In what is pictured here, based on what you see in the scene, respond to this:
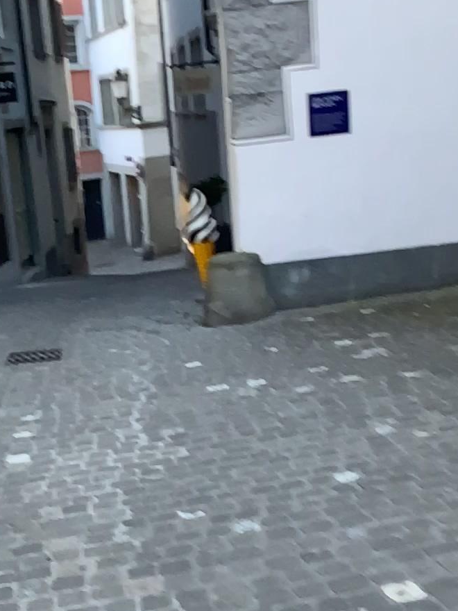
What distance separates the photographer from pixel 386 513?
3.53m

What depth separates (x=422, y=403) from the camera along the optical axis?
188 inches

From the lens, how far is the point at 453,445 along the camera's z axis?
4.14m

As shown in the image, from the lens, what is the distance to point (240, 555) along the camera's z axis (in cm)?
333

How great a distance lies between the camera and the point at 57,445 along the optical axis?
15.6 feet
